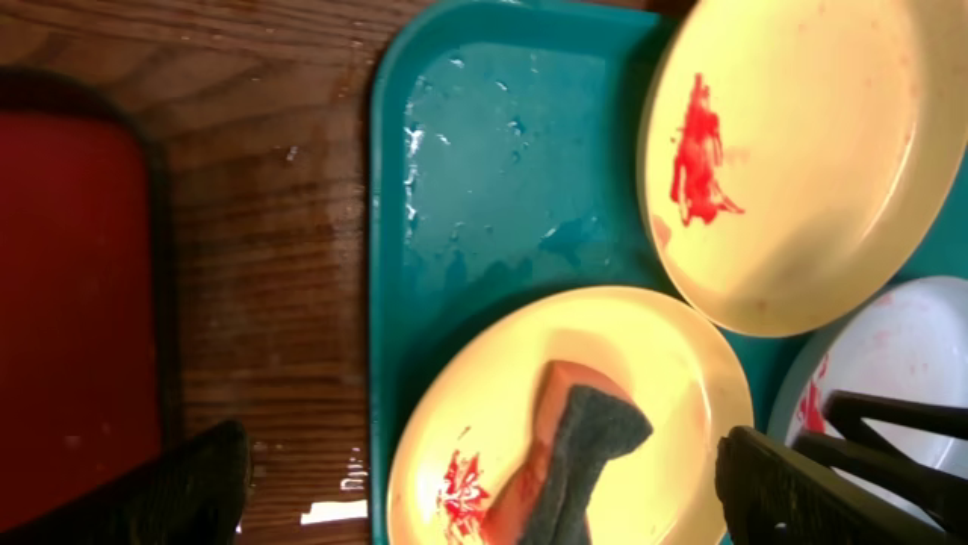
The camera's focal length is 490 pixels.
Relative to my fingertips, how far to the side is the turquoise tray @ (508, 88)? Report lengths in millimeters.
11 right
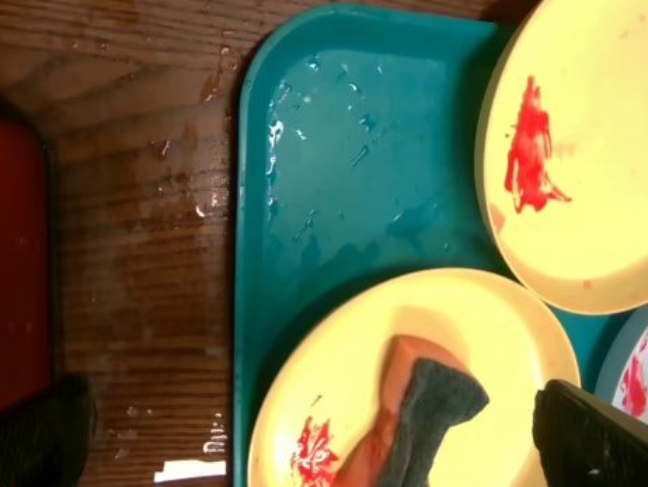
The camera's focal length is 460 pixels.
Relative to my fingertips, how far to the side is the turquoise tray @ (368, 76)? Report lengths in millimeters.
25 right
